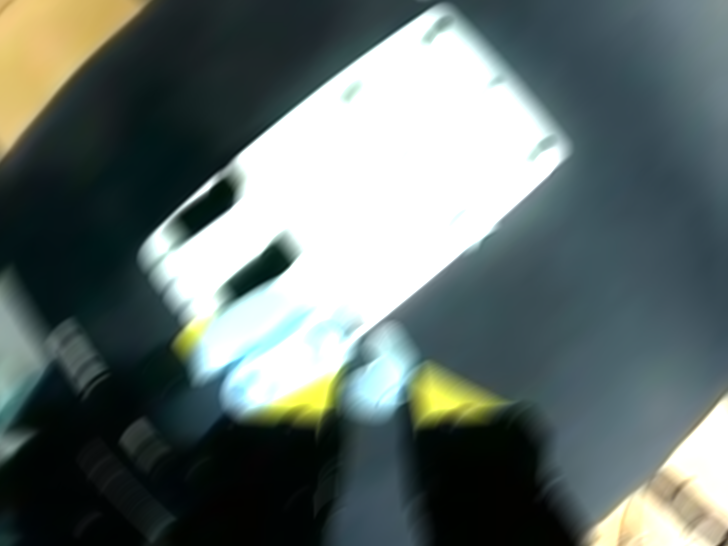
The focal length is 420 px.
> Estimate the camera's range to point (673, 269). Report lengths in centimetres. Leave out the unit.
30.6
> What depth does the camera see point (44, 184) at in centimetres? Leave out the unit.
29.9
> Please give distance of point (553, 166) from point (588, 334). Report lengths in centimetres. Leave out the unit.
14.3
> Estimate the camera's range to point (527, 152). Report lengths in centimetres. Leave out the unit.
29.2
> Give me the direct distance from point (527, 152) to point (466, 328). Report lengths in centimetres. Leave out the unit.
14.3
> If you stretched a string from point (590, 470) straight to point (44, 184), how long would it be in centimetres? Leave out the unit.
57.4
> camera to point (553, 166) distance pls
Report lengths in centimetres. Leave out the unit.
29.3
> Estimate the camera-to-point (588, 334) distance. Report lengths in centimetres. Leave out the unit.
31.1
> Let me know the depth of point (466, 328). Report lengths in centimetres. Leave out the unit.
30.9
